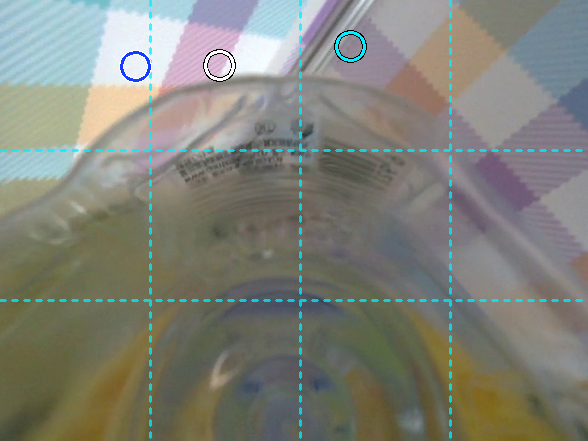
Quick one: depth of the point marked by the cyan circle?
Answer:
56.9 cm
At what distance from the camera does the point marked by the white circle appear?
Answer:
48.1 cm
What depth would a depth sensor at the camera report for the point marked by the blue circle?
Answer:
39.4 cm
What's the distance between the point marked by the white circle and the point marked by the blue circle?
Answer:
12.1 cm
